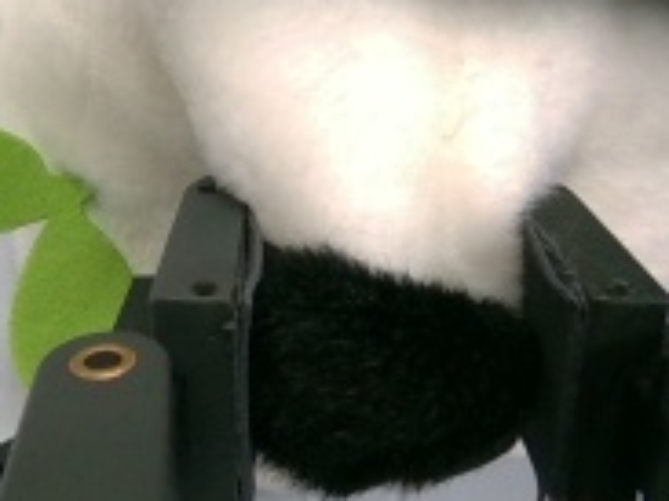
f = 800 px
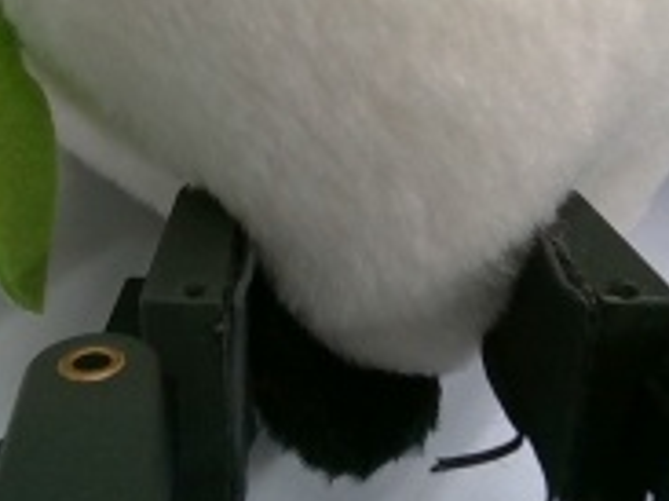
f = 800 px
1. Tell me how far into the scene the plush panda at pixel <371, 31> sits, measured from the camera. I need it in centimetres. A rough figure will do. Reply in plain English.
The depth is 8 cm.
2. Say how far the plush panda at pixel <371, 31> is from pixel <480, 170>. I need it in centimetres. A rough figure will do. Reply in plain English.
approx 2 cm
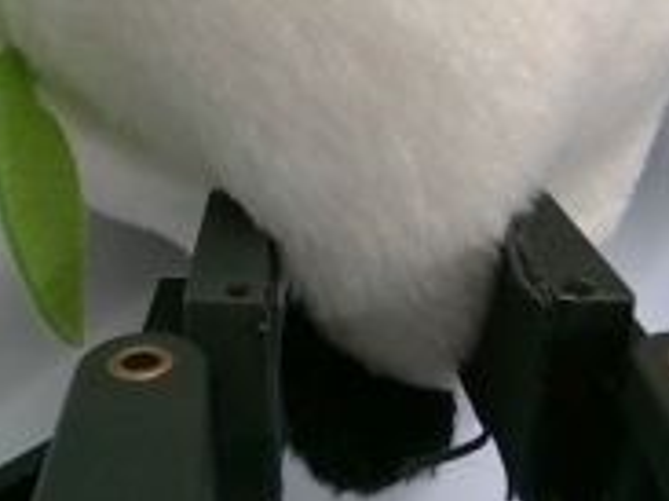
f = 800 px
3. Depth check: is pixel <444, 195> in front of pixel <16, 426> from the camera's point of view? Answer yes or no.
Yes.
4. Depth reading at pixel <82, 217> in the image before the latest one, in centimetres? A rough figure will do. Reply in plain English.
Depth: 12 cm.
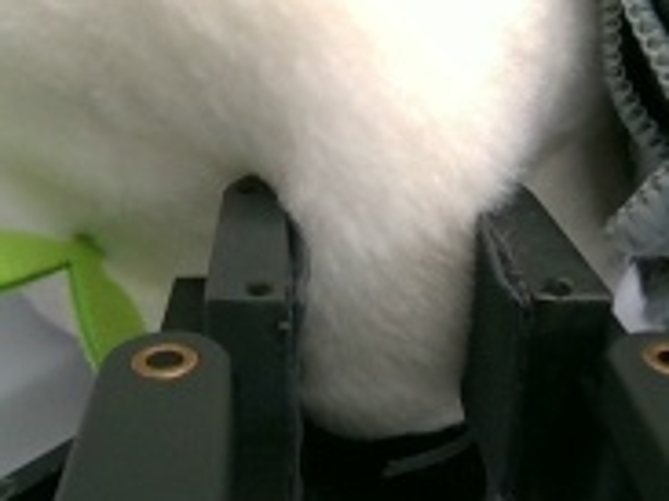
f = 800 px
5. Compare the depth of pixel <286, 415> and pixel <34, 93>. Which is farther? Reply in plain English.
pixel <34, 93>
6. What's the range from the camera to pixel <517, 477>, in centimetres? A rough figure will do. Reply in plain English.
About 8 cm from the camera.
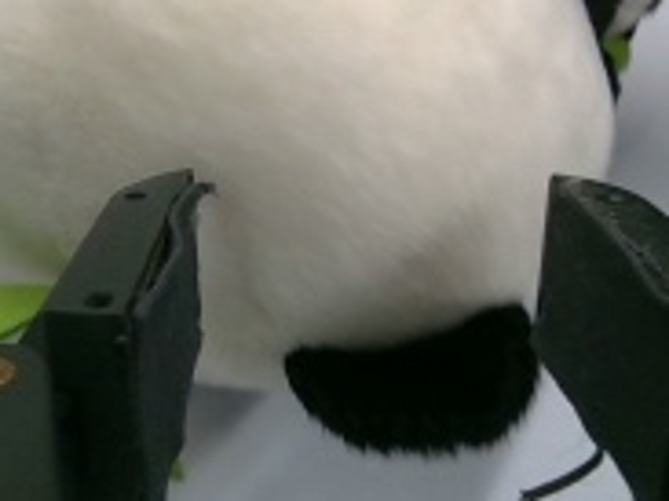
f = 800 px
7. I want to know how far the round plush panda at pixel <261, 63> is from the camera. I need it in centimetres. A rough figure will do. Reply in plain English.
Looks like 12 cm.
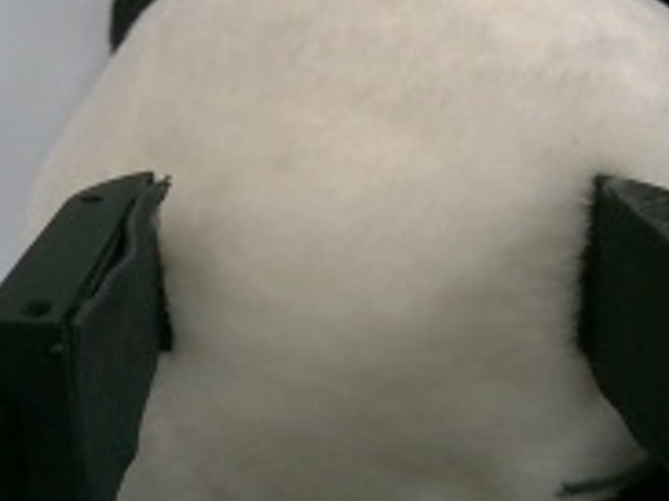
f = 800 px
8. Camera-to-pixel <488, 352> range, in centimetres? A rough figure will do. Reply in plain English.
I'd say 10 cm.
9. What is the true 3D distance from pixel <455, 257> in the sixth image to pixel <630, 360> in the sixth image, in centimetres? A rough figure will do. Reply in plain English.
2 cm or so.
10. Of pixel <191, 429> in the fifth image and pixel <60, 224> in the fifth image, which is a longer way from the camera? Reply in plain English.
The more distant is pixel <191, 429> in the fifth image.
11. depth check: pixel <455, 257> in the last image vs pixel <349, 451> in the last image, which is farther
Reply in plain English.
Pixel <349, 451> in the last image.
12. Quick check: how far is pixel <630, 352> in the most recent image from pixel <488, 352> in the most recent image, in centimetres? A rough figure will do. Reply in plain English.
Roughly 2 cm in a straight line.
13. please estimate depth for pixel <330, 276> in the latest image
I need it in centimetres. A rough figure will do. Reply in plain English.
Roughly 11 cm.
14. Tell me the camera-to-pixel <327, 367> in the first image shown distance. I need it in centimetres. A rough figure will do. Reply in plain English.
About 8 cm.
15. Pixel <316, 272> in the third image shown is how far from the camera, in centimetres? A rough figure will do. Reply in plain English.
Roughly 9 cm from the viewpoint.
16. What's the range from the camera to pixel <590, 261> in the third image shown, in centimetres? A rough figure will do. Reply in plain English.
8 cm from the camera.
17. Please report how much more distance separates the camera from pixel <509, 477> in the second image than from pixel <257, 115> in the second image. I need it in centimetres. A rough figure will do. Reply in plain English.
Around 6 cm, I think.
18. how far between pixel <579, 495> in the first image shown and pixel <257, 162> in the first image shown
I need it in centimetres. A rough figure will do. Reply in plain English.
It comes to 5 cm.
